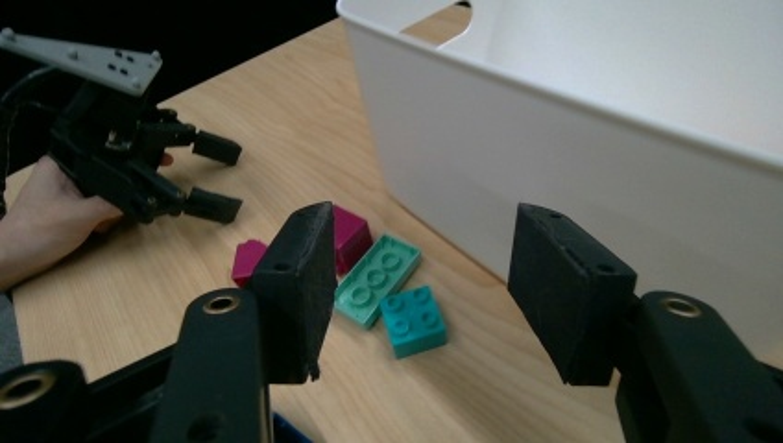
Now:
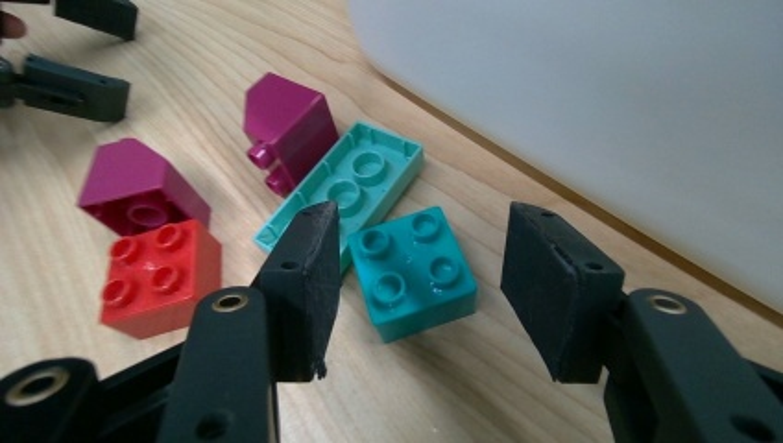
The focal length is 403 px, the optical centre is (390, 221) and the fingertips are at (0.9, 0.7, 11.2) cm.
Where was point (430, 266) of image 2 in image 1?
[422, 316]
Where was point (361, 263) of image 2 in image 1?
[386, 314]
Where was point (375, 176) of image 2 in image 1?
[394, 266]
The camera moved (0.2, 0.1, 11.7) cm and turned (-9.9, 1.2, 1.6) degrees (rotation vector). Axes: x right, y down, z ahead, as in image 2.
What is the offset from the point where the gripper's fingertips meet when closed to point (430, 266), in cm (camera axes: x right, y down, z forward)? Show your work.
Same point in image 1: (422, 316)
Lens distortion: small, but the parallax is too slight for a reliable depth
Depth: about 11.5 cm
Right of the camera = (x - centre x) * depth / focal length = (430 - 390) * 11.5 / 403 = 1.1 cm
Down from the camera = (y - centre y) * depth / focal length = (266 - 221) * 11.5 / 403 = 1.3 cm
From the fingertips = (right, down, depth) - fingertips = (1.1, 1.3, 11.5) - (0.9, 0.7, 11.2) = (0.2, 0.6, 0.3) cm
Would the fingertips close on that exact spot? yes
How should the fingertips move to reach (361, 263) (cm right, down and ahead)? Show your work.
Same point in image 1: (386, 314)
Lens distortion: small, but the parallax is too slight for a reliable depth
Depth: about 12.2 cm
Right of the camera = (x - centre x) * depth / focal length = (361 - 390) * 12.2 / 403 = -0.9 cm
Down from the camera = (y - centre y) * depth / focal length = (263 - 221) * 12.2 / 403 = 1.3 cm
From the fingertips = (right, down, depth) - fingertips = (-0.9, 1.3, 12.2) - (0.9, 0.7, 11.2) = (-1.8, 0.6, 1.0) cm
Would the fingertips close on that exact spot? maybe
